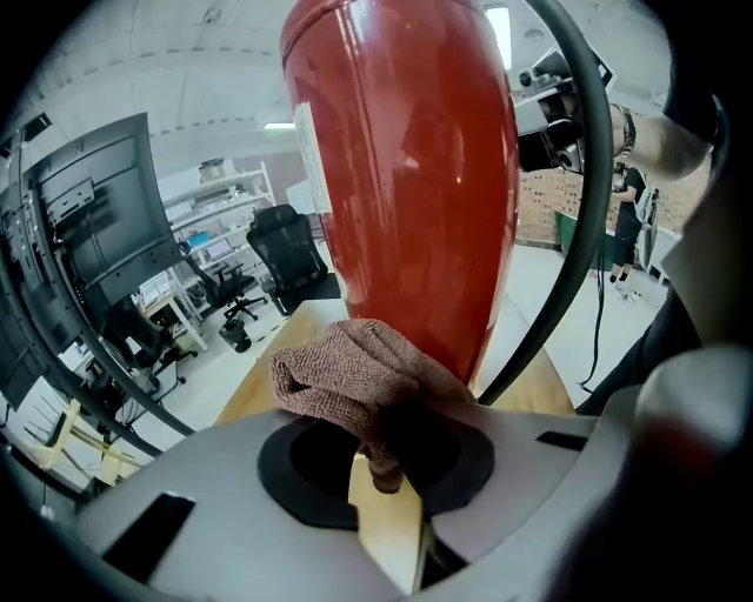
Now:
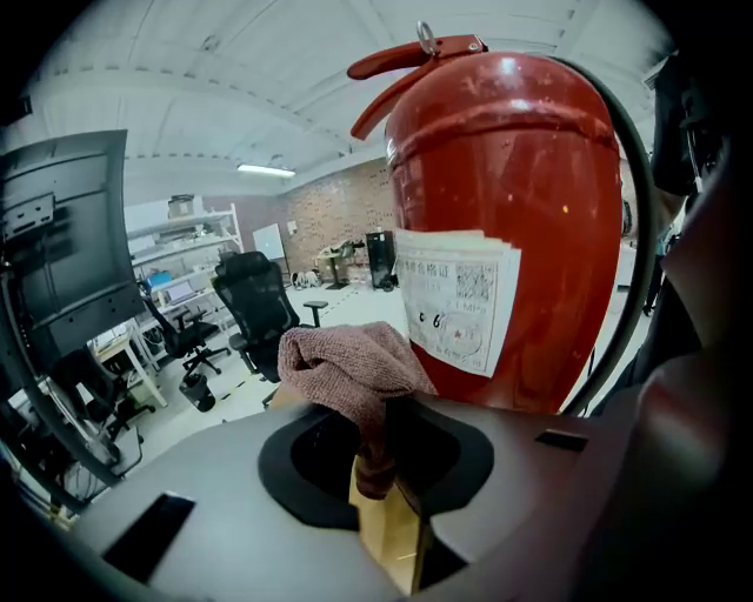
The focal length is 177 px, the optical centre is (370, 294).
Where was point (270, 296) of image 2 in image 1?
[301, 249]
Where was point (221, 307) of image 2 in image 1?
[259, 262]
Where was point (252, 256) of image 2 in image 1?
[281, 210]
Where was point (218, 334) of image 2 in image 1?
[256, 286]
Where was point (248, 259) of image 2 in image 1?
[278, 212]
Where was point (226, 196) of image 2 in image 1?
[257, 156]
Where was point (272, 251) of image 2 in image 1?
[304, 206]
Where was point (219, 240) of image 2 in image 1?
[252, 199]
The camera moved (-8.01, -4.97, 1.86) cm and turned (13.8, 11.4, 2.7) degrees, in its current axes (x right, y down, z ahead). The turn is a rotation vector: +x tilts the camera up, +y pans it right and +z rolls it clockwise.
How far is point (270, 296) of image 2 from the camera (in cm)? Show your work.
Match in image 1: (301, 249)
Lens distortion: too large to triangulate
Depth: about 123.5 cm
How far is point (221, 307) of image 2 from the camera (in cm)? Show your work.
Match in image 1: (259, 262)
Lens distortion: too large to triangulate
Depth: about 247.7 cm
